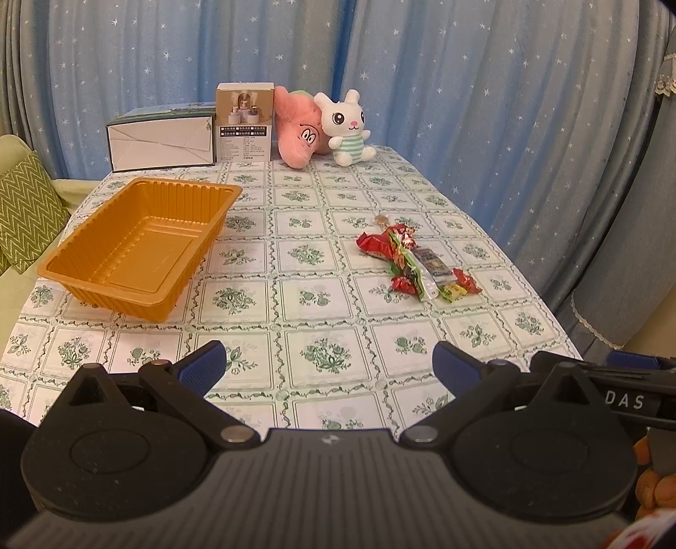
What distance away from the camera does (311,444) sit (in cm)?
5.7

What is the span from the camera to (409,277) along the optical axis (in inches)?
16.54

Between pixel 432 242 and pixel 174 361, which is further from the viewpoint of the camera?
pixel 432 242

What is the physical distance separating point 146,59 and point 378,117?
818 mm

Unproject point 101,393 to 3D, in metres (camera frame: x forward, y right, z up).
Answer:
(0.067, -0.065, -0.036)

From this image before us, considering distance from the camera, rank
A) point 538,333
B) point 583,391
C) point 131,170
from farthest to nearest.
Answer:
point 131,170 → point 538,333 → point 583,391

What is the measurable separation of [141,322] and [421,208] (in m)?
0.544

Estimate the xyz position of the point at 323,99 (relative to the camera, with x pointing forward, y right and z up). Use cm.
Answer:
(67.7, -1.5, 39.8)

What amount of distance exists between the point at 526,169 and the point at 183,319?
121.3 centimetres

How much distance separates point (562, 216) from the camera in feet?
3.286

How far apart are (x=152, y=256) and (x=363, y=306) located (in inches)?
12.45

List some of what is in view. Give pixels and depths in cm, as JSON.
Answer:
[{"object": "tablecloth", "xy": [295, 253], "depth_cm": 46.7}]

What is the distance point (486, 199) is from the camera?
108.5 centimetres

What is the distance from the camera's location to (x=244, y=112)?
643mm

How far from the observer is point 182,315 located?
0.348 metres

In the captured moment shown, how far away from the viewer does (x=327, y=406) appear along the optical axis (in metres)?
0.287

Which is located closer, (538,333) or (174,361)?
(174,361)

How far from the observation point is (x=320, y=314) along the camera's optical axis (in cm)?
38.0
